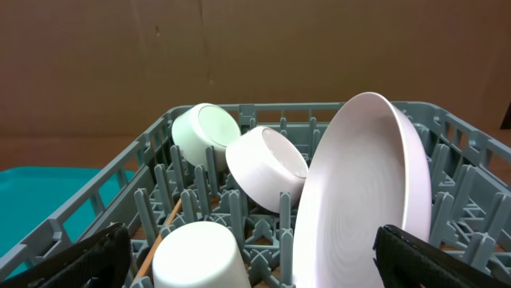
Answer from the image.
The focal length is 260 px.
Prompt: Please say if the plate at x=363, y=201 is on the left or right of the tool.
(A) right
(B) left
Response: A

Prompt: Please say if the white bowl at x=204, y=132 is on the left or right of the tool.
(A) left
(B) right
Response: A

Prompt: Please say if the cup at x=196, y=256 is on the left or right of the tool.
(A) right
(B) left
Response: B

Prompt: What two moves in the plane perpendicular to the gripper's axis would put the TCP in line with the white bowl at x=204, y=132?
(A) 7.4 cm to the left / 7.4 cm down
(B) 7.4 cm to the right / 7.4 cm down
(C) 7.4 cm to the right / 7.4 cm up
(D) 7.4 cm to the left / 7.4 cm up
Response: A

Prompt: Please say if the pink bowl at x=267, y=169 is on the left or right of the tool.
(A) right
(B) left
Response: A

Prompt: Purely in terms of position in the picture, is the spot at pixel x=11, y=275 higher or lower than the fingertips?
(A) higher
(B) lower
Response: B

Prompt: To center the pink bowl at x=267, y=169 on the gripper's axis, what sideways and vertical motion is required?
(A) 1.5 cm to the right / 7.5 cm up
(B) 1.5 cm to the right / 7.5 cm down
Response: B

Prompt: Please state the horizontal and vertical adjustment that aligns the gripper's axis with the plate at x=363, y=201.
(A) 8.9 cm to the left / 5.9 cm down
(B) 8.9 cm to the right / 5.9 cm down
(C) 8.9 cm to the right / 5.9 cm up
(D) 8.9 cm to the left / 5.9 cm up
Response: B

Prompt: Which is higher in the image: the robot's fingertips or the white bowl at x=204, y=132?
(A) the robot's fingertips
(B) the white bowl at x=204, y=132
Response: B

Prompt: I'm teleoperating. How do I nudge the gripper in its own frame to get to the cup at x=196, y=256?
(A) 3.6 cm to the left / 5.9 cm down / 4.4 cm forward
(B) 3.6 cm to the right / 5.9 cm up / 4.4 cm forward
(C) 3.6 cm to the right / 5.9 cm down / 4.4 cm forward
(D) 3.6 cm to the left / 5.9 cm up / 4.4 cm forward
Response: A

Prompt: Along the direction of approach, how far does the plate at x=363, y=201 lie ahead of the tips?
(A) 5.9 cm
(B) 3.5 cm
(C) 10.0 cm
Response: C

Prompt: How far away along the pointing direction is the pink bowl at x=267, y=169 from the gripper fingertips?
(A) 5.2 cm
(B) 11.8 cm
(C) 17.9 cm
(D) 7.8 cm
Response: C

